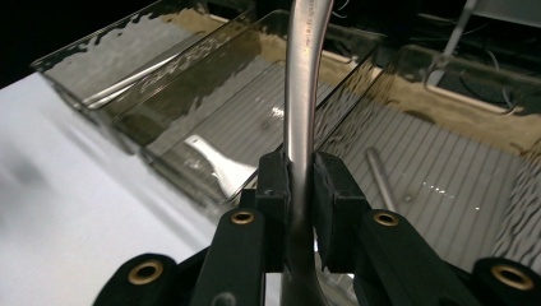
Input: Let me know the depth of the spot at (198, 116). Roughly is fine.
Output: 358 mm
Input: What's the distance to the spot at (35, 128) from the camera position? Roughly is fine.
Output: 380 mm
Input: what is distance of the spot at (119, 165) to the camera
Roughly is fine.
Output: 324 mm
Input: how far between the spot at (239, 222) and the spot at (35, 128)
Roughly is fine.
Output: 448 mm
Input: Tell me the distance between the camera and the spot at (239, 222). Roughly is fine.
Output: 68 mm
